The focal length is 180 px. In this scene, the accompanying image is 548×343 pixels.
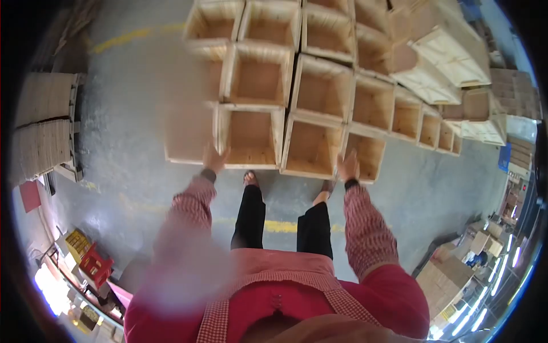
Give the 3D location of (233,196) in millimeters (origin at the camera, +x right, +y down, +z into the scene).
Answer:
(-294, 203, 1058)

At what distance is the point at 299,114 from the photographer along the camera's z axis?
654mm

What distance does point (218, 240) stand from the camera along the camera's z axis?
1.059m

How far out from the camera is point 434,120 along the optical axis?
0.749 meters

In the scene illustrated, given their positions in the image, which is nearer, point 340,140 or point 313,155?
point 340,140

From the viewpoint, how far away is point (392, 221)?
4.773 ft

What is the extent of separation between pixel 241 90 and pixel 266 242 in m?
1.019

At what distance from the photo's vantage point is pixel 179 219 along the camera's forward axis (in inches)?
12.25

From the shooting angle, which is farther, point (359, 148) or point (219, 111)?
point (359, 148)

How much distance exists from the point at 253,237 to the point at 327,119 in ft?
1.868

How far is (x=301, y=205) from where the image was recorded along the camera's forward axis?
1.184 metres

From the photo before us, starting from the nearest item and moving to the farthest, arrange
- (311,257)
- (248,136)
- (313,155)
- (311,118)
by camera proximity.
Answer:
(311,257) < (311,118) < (248,136) < (313,155)

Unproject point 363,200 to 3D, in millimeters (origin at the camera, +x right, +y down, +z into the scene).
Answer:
(217, 95, 421)

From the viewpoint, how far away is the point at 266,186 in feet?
3.584

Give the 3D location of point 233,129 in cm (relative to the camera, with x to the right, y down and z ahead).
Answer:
(-22.7, -16.5, 81.1)

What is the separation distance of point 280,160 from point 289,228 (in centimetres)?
70.6

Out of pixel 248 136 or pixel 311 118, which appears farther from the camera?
pixel 248 136

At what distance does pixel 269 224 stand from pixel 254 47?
3.622ft

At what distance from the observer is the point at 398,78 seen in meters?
0.639

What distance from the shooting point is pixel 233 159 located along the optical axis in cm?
70.6

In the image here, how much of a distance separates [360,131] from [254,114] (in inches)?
19.26

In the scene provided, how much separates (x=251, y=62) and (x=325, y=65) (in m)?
0.330

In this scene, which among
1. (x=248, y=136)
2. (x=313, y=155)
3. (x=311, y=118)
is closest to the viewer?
(x=311, y=118)
